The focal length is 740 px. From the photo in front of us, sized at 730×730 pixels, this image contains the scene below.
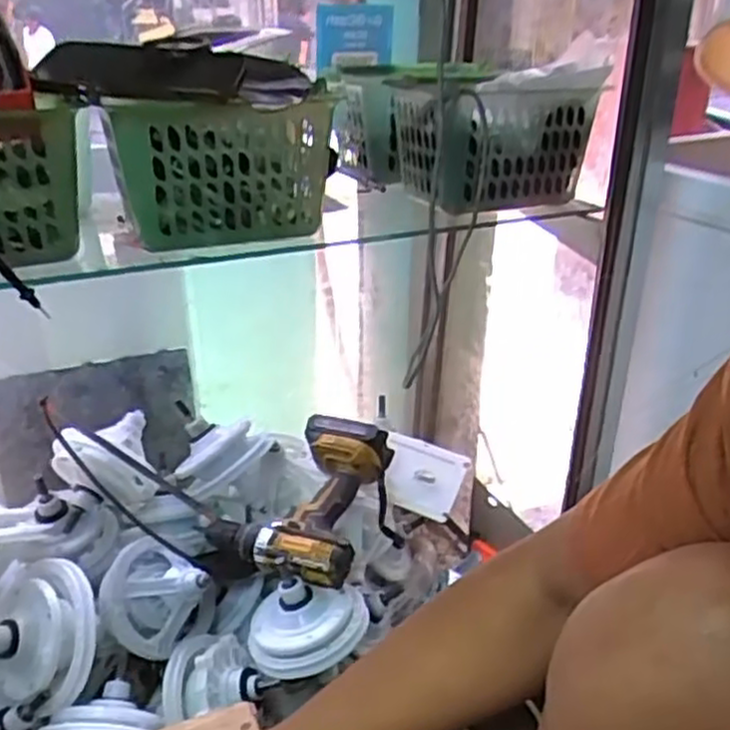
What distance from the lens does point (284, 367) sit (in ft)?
3.914

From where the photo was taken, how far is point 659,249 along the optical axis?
79.9cm

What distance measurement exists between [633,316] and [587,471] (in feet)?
0.651

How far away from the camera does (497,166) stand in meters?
0.761

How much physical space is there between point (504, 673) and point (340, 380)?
85.7 centimetres

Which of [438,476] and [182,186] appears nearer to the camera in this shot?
[182,186]

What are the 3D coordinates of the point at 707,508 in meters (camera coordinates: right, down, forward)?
(0.146, 0.061, 0.315)

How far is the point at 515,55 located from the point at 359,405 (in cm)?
63.0

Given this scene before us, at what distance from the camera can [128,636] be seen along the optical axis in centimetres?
89.5

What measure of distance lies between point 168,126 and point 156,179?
0.046 meters

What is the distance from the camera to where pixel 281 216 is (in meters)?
0.680

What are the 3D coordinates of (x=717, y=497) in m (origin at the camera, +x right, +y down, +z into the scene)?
(0.147, 0.055, 0.309)

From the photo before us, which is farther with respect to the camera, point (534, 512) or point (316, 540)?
point (534, 512)

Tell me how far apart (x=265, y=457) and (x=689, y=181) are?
0.630 metres

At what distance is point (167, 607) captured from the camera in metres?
0.898

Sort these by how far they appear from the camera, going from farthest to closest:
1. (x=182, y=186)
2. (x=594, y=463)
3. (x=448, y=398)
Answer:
(x=448, y=398), (x=594, y=463), (x=182, y=186)

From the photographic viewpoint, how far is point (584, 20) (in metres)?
0.787

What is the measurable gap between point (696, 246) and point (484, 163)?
0.249 meters

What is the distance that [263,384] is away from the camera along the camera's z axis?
1.193m

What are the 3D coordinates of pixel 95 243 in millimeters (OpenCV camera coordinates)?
(-274, -123, 752)

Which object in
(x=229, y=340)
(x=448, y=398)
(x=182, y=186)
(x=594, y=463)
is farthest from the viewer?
(x=448, y=398)

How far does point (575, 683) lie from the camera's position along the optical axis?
29.3 centimetres

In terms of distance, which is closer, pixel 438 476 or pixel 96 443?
pixel 96 443
